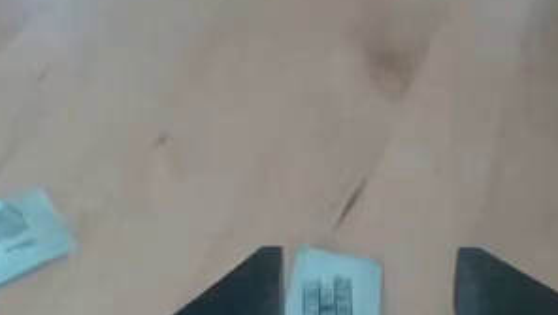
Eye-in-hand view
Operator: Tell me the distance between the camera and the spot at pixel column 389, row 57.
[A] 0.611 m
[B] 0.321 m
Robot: [B]
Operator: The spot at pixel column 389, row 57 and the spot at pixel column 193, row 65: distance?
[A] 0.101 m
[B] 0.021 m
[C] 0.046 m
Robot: [A]
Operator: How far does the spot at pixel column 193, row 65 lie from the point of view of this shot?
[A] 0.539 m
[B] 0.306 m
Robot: [B]
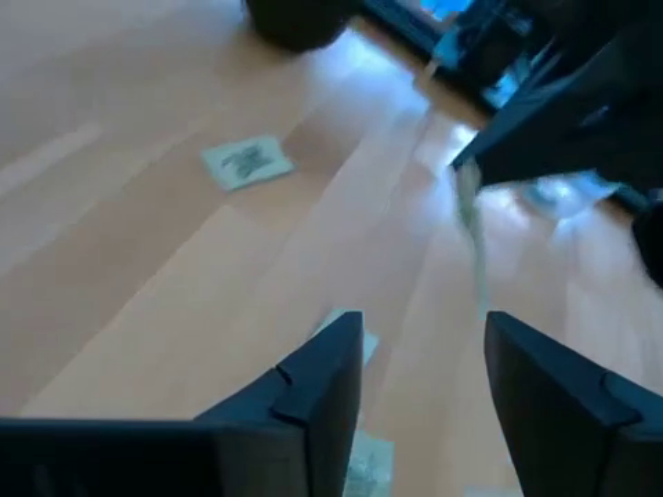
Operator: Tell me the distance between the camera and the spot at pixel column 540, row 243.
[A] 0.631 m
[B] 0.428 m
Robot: [B]
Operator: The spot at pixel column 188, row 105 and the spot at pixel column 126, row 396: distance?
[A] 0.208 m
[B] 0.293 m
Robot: [A]
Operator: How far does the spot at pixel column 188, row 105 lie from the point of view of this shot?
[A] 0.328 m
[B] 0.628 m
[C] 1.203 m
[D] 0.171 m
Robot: [A]
